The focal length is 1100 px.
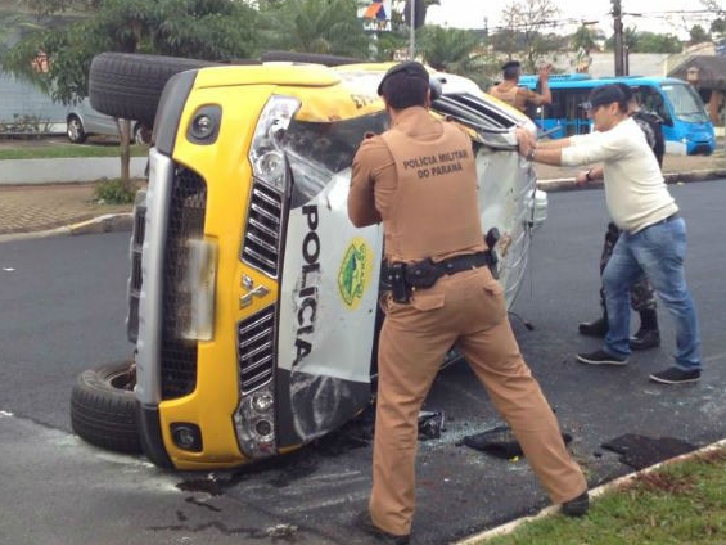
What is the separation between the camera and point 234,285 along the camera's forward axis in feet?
14.8

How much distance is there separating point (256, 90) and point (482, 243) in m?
1.15

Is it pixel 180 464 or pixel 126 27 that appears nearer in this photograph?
pixel 180 464

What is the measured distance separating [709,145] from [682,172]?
9.08m

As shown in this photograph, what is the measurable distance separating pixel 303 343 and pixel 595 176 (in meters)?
3.04

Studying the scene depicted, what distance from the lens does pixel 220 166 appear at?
446 centimetres

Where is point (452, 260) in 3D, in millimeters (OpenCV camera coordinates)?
(344, -47, 4213)

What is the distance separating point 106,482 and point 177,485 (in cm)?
35

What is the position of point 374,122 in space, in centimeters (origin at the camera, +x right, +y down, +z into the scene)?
(5, -70, 513)

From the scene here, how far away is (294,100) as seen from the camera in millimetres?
4676

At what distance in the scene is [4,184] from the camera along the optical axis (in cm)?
1797

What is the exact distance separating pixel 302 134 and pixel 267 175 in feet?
0.93

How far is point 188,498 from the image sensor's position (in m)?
4.81

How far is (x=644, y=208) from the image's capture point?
21.3 ft

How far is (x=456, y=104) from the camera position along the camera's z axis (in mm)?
6037

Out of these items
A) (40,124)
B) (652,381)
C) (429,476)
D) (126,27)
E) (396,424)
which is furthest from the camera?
(40,124)

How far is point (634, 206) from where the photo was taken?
6.50 m

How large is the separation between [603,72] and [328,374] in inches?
2300

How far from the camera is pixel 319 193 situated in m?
4.77

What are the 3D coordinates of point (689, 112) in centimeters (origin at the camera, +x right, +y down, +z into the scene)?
(959, -470, 3230)

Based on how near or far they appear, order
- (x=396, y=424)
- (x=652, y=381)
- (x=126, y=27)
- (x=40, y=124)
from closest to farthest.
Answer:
(x=396, y=424) < (x=652, y=381) < (x=126, y=27) < (x=40, y=124)

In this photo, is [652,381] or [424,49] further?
[424,49]

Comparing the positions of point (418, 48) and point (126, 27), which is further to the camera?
point (418, 48)
